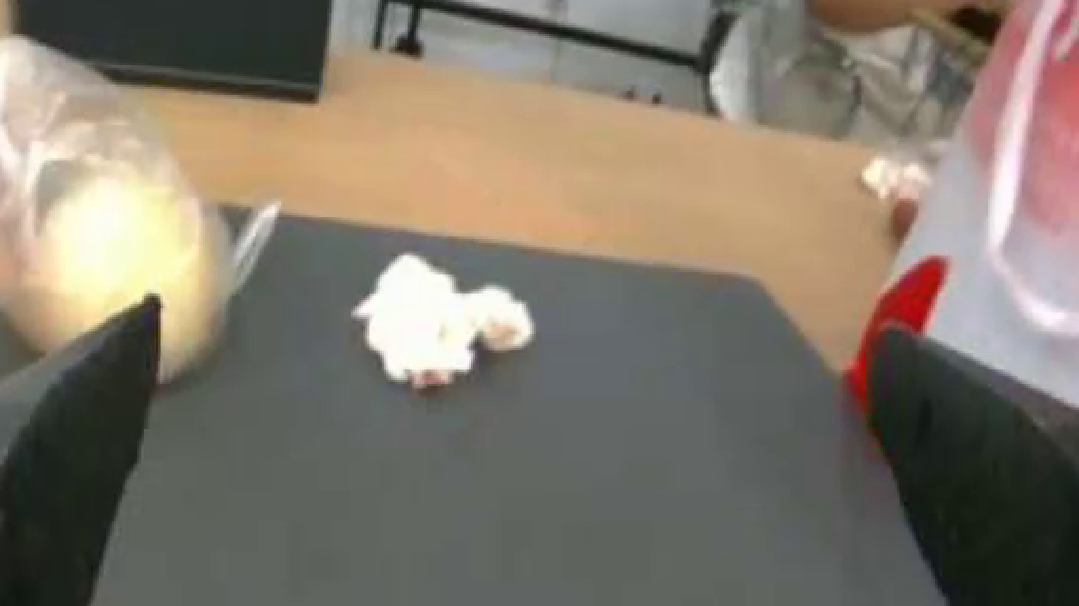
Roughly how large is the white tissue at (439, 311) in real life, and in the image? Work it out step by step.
Physical size ≈ 6.4 cm
Edges: (412, 254), (468, 370)
Size in pixels = √((468 - 412)² + (370 - 254)²) = 129 px
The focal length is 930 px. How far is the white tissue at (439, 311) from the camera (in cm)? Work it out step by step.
Depth = focal length · physical size / size in pixels = 930 · 6.4 / 129 = 46.1 cm
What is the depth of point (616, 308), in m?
0.529
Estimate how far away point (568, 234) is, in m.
0.595
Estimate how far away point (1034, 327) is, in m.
0.406
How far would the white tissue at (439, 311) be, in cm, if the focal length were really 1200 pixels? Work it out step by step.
Depth = focal length · physical size / size in pixels = 1200 · 6.4 / 129 = 59.5 cm
